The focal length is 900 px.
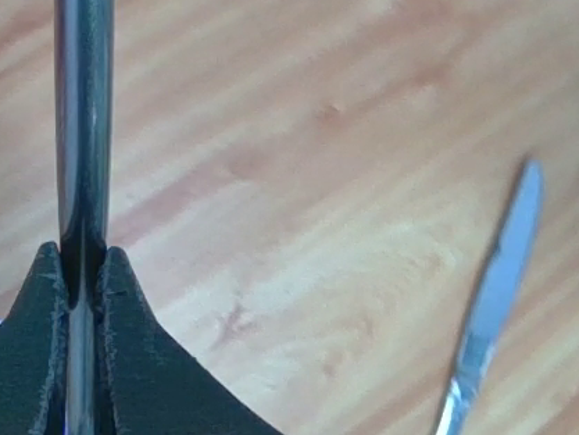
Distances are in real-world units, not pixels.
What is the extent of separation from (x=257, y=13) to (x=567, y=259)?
0.207 m

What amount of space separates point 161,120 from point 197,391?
12.79 inches

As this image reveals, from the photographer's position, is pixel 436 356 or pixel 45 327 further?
pixel 436 356

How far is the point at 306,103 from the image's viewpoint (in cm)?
43.9

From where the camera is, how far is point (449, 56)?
0.477 metres

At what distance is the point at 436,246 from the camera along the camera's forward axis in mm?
470

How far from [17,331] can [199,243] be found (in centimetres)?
31.1

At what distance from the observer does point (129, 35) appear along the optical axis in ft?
1.309

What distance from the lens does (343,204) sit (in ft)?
1.466

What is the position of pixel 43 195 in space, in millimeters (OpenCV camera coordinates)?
(-106, -9, 379)

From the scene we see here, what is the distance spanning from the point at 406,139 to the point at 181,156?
4.64 inches

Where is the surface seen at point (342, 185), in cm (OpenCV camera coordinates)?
(2.2, -1.6, 44.7)

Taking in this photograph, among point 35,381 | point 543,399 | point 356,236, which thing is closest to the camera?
point 35,381

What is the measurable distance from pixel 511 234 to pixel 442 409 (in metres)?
0.094

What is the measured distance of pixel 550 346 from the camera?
49.8 cm

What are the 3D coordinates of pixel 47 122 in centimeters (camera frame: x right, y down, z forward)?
(-10.5, -4.1, 38.1)

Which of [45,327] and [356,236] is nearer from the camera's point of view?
[45,327]

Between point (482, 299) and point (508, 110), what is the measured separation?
9.7 centimetres

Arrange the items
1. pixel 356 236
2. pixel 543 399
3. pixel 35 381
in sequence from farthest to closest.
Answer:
pixel 543 399
pixel 356 236
pixel 35 381

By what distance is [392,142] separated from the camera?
1.509ft

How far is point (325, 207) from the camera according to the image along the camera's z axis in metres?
0.442

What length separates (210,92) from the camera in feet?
1.367
